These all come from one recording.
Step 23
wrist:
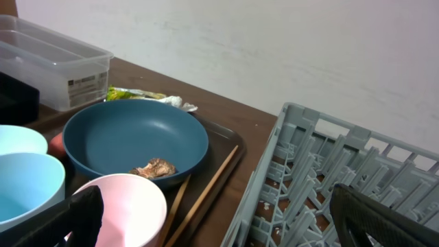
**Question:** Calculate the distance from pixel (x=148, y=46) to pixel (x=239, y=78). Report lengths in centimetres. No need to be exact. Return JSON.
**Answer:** {"answer_cm": 30}

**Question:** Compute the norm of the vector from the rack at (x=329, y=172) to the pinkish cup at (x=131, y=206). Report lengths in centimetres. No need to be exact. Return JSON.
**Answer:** {"answer_cm": 31}

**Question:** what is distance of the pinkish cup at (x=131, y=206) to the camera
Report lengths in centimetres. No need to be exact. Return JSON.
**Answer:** {"answer_cm": 18}

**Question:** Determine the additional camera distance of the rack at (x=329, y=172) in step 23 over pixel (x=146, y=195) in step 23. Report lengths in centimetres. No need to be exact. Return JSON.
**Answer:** {"answer_cm": 17}

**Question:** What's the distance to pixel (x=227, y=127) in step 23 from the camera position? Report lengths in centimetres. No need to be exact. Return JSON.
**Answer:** {"answer_cm": 47}

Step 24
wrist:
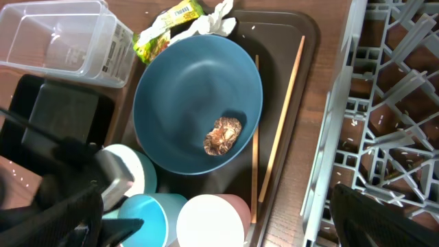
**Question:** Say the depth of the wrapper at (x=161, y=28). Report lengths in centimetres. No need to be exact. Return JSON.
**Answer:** {"answer_cm": 37}

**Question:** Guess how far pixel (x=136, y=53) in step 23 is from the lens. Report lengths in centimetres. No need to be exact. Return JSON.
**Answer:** {"answer_cm": 70}

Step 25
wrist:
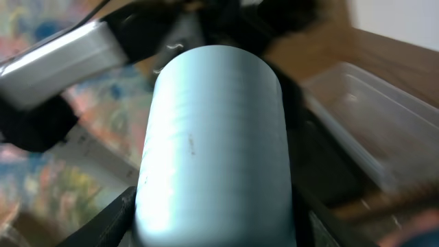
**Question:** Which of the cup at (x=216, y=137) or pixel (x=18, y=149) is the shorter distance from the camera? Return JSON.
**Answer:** {"answer": "cup at (x=216, y=137)"}

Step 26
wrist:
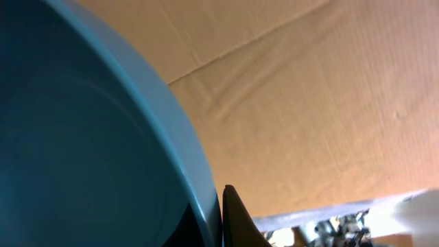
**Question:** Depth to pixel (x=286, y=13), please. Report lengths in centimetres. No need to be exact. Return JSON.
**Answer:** {"answer_cm": 29}

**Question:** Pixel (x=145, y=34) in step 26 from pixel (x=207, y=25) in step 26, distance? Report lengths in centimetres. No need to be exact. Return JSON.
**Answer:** {"answer_cm": 10}

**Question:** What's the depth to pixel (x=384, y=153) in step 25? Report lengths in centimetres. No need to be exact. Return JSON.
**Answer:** {"answer_cm": 44}

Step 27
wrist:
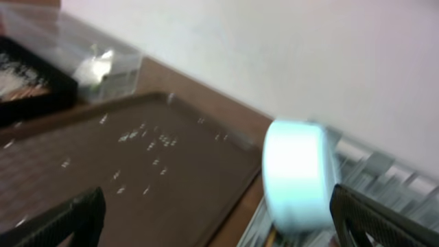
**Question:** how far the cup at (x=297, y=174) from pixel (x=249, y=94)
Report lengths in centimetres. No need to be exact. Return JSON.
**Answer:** {"answer_cm": 47}

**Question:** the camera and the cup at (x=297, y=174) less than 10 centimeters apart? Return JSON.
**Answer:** {"answer": false}

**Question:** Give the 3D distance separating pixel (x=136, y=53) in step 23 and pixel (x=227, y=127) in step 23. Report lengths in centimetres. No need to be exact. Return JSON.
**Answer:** {"answer_cm": 43}

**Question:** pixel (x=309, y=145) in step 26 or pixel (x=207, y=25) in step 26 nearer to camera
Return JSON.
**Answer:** {"answer": "pixel (x=207, y=25) in step 26"}

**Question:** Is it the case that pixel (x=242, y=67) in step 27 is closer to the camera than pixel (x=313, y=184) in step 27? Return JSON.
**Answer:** {"answer": false}

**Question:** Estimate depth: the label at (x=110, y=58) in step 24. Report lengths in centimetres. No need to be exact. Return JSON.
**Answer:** {"answer_cm": 38}

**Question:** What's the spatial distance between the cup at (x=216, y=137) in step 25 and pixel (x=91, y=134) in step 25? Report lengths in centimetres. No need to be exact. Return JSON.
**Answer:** {"answer_cm": 39}

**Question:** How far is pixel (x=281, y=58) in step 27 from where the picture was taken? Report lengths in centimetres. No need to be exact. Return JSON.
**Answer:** {"answer_cm": 57}

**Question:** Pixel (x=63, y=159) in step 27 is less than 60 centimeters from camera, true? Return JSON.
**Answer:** {"answer": true}

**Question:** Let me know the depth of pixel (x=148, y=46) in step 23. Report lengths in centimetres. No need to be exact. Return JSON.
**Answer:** {"answer_cm": 68}

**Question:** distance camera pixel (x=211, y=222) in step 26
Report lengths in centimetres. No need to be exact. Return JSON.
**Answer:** {"answer_cm": 7}

